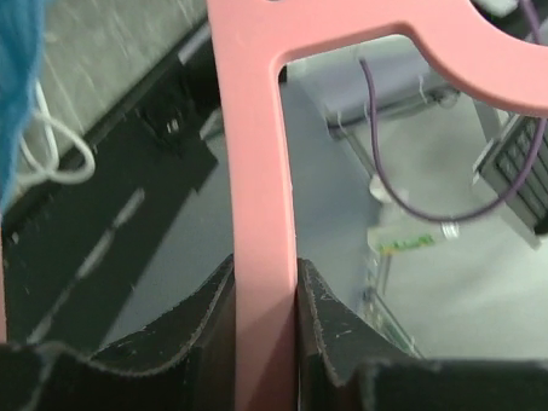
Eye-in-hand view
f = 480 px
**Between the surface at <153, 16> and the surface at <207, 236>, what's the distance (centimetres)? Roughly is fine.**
About 28 centimetres

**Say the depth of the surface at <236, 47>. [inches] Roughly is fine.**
About 5 inches

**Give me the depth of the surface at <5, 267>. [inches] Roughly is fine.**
About 15 inches

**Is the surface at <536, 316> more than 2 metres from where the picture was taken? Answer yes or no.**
No

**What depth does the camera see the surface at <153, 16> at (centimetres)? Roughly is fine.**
About 59 centimetres

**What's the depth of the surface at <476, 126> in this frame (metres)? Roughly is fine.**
About 0.95 metres

